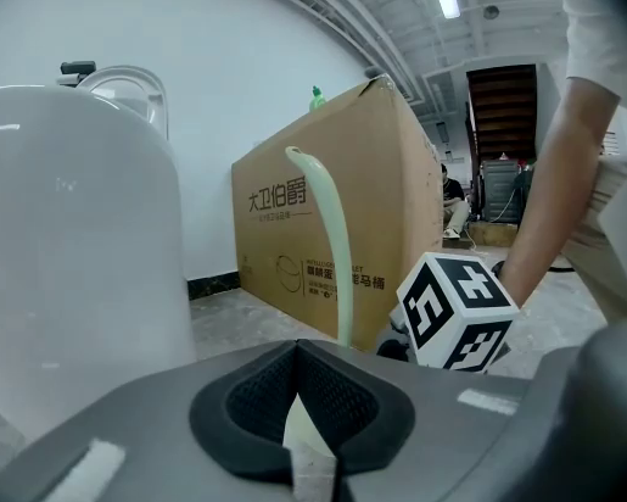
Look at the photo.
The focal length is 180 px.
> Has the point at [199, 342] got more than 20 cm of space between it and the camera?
Yes.
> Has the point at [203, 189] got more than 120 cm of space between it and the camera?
No.
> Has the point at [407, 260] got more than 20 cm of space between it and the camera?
Yes.
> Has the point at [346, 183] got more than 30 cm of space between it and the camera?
Yes.
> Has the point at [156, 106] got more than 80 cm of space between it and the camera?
No.
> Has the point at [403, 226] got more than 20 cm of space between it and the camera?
Yes.
